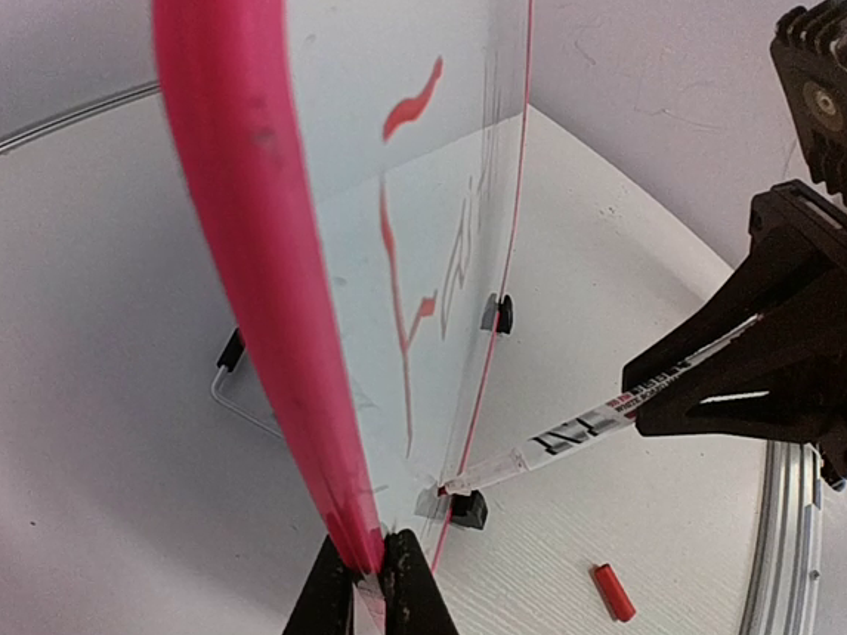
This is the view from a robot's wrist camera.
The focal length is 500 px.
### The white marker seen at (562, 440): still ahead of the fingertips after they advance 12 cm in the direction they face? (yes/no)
No

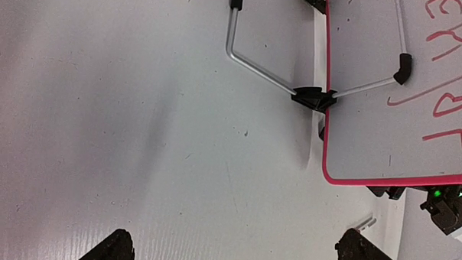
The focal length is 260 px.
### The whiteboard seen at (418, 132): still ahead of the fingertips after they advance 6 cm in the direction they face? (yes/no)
Yes

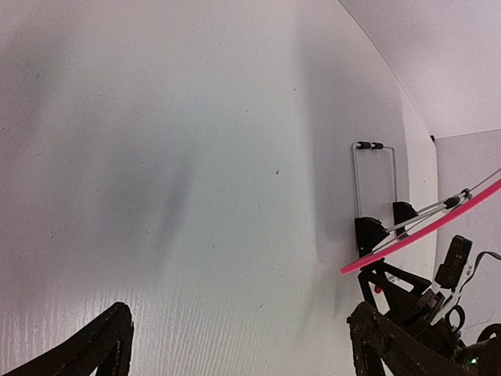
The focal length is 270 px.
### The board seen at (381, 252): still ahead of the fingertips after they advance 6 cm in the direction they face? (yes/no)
Yes

